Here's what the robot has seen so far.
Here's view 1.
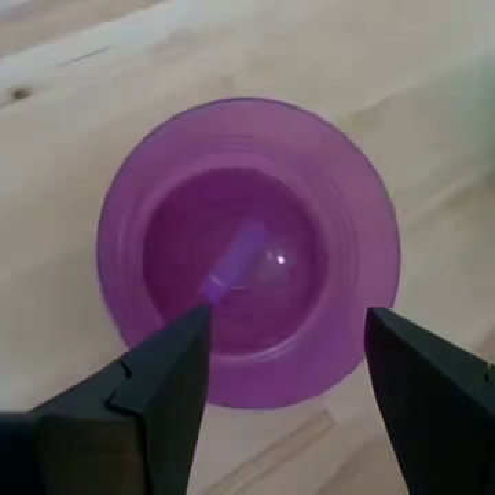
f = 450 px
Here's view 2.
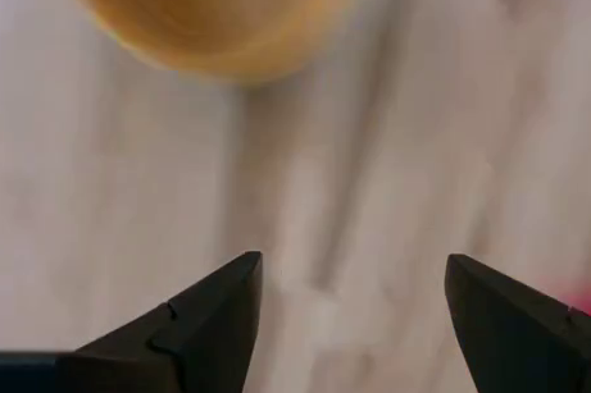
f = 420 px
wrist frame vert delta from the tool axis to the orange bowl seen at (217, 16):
Up: 0.07 m
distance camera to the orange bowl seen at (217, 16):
0.23 m
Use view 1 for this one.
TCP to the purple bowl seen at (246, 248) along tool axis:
0.11 m
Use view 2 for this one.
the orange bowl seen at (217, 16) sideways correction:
Left: 0.07 m
